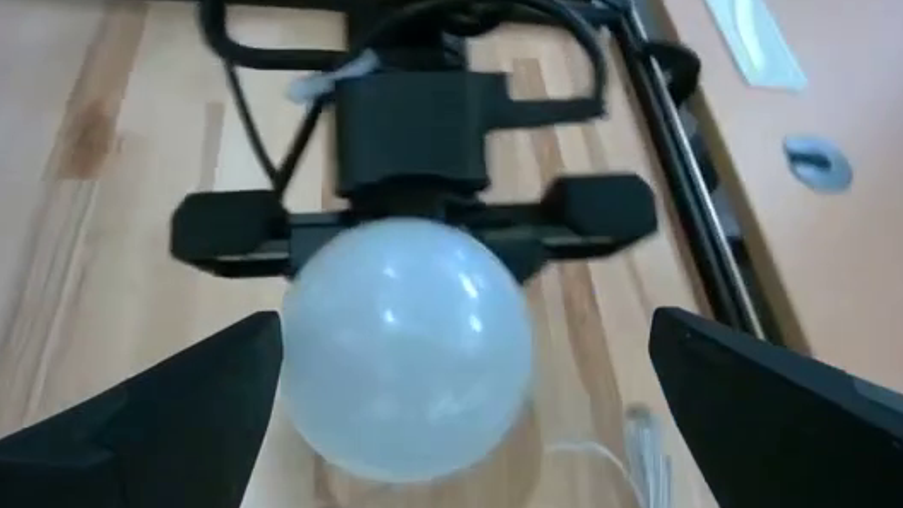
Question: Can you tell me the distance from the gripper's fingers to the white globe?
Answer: approx. 0.9 inches

